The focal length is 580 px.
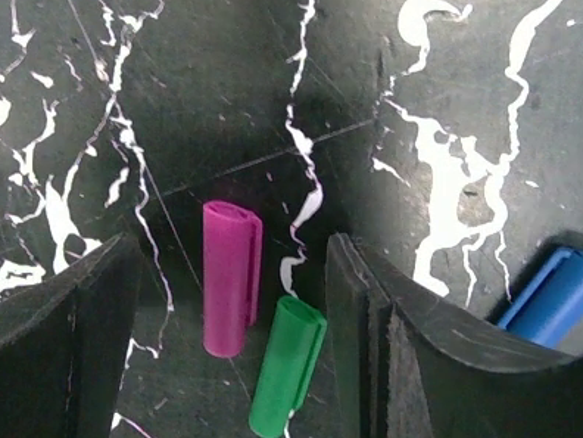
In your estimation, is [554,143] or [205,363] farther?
[205,363]

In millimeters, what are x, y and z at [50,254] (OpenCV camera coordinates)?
(-66, 10, 156)

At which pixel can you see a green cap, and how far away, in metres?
(284, 366), 0.157 metres

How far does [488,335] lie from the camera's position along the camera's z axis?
0.084 metres

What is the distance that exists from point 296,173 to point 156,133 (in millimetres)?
36

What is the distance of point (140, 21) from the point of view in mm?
132

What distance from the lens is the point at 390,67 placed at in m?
0.135

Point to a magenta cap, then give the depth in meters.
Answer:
(228, 276), 0.146 meters

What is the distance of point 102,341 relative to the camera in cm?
10.9

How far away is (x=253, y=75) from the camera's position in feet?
0.448

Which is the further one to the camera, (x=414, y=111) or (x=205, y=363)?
(x=205, y=363)

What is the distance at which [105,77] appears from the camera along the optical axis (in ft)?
0.450

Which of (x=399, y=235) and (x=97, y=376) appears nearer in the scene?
(x=97, y=376)

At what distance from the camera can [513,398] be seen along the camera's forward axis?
0.049 meters

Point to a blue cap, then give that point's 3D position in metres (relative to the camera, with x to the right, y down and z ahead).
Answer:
(560,294), at (0.066, 0.018, 0.148)

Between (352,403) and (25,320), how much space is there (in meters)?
0.063

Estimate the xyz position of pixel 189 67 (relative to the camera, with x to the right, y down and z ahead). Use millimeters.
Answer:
(-25, -36, 136)

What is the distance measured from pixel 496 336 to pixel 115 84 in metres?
0.102

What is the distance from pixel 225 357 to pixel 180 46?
0.088 metres

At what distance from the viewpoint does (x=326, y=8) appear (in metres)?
0.130
